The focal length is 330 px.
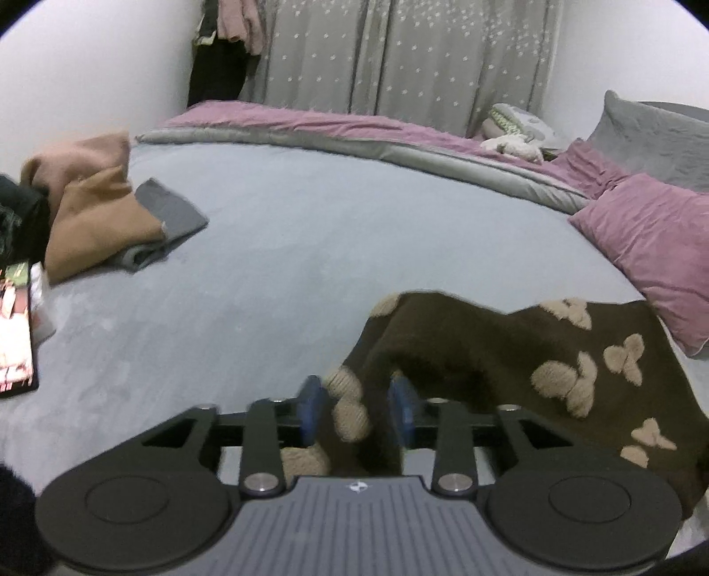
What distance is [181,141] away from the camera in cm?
101.3

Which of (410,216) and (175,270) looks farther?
(410,216)

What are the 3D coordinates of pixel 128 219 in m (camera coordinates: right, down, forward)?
(-0.334, -0.128, 0.385)

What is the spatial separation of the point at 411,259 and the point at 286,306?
0.752 ft

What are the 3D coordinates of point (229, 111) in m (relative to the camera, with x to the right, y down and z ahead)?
(-0.547, -0.835, 1.156)

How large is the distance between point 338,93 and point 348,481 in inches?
98.66

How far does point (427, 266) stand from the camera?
50.8 centimetres

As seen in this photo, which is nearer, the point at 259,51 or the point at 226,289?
the point at 226,289

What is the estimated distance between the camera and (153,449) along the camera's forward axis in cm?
6.4

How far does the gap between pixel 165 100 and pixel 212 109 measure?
0.975 meters

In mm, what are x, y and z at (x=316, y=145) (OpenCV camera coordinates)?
(-137, -541, 1011)

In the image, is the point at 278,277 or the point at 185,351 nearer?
the point at 185,351

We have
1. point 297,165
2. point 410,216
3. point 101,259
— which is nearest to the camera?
point 101,259

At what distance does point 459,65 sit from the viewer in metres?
1.804

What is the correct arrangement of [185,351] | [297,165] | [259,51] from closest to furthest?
[185,351], [297,165], [259,51]

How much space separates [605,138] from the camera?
111.1 cm

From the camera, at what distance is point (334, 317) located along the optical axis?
1.255 feet

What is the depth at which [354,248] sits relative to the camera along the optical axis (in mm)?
517

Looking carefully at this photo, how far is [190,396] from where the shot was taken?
26.6 cm

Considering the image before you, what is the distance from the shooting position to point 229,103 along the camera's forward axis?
1346mm

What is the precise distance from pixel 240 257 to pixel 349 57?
2191mm

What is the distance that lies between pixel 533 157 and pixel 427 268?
2.983 ft

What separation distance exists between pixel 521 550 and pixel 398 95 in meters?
2.515
